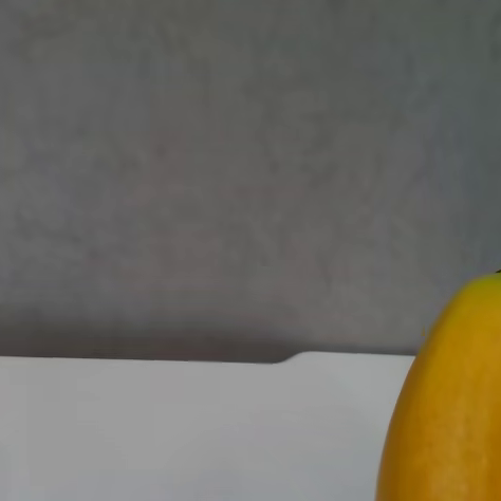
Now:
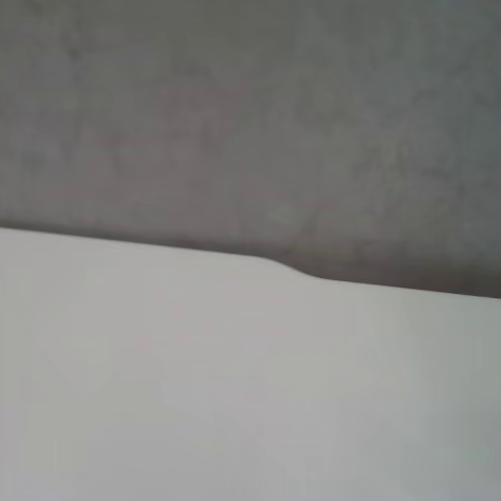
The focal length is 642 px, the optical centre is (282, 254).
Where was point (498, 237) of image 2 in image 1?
[143, 286]
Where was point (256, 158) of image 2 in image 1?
out of view
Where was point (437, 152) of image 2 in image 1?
[63, 202]
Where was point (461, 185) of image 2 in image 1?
[95, 235]
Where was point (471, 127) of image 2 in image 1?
[96, 177]
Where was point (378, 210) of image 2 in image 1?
[5, 262]
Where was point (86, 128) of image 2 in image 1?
out of view
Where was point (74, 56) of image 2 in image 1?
out of view
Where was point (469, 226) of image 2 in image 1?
[111, 276]
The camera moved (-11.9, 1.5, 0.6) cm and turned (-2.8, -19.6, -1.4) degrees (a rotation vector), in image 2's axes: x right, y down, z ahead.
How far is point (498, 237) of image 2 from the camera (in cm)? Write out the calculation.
In image 1: (143, 286)
Lens distortion: small
Corrected for the turn = (143, 286) rotated by (2.8, 19.6, 1.4) degrees = (365, 253)
Disparity in x = 365 - 498 = -133 px
Pixels from centre = 365 - 282 = 83 px
Depth = (focal length * move right - pixels from centre * move ahead) / disparity = (642 * (-11.9) - 83 * 0.6) / (-133) = (-7639.8 - 49.8) / (-133) = -7689.6 / (-133) = 57.8 cm
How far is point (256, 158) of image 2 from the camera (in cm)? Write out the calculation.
In image 1: out of view, so can't triangulate
Estimated depth ~ 53.2 cm
